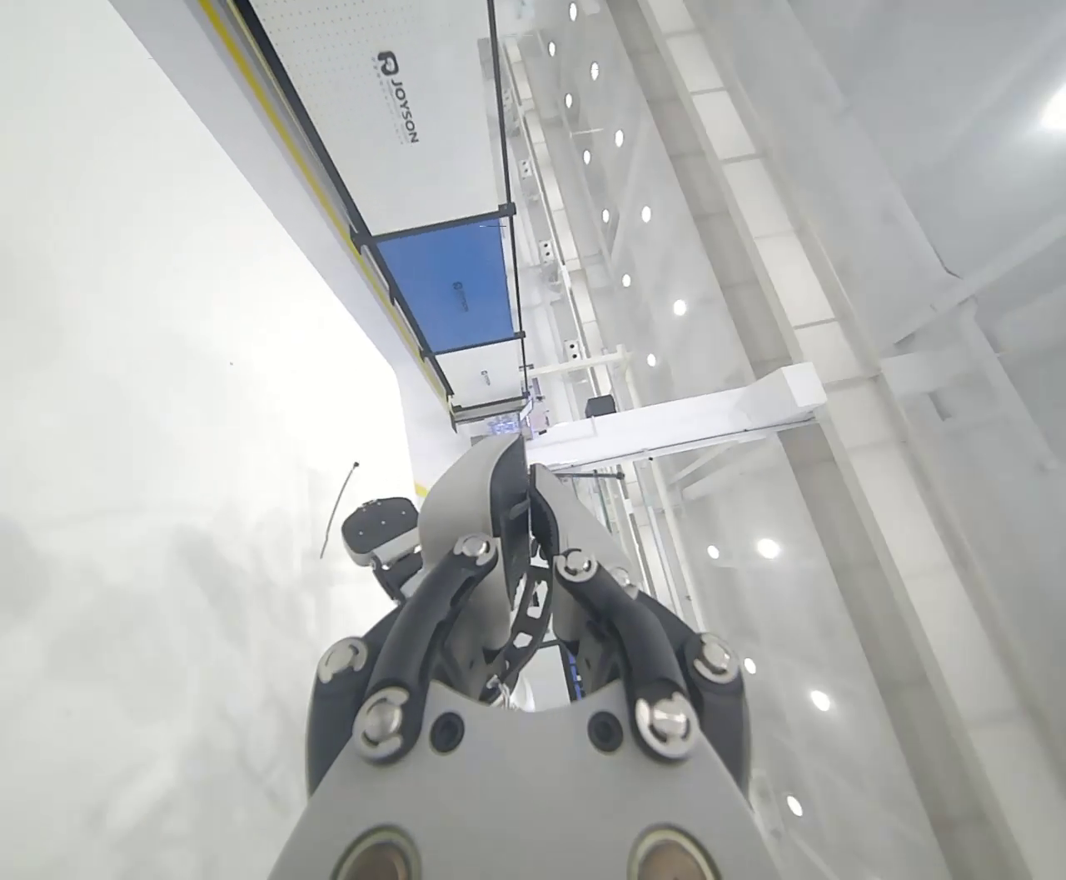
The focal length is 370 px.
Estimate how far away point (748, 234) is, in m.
2.863
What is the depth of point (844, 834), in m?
2.901
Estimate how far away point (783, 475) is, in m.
3.072
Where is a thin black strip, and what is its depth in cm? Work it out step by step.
Pixel: (501, 212)
Endpoints: (365, 243), (514, 209)
Size in pixels = sqrt((514 - 365)^2 + (243 - 209)^2) = 153 px
True size ≈ 72.9 cm
Depth = focal length * true size / size in pixels = 370 * 72.9 / 153 = 176.3 cm
